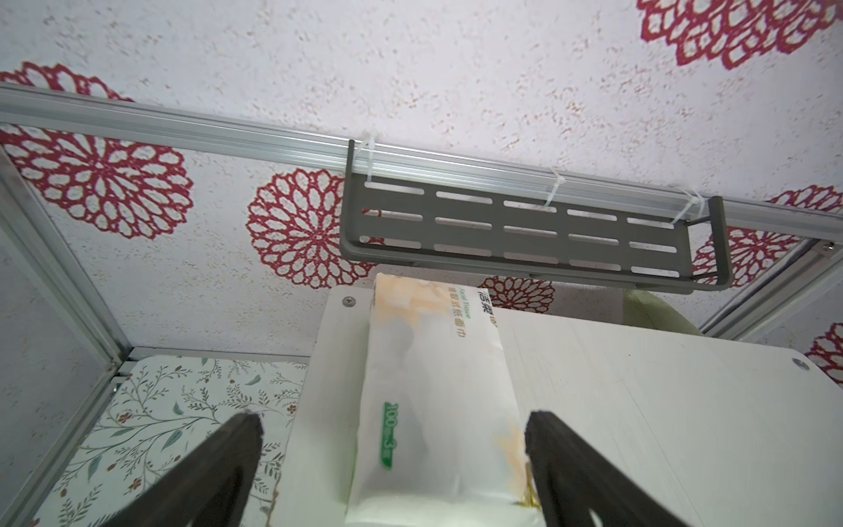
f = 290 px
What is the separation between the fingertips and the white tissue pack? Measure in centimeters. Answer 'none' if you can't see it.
5.3 centimetres
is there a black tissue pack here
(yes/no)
No
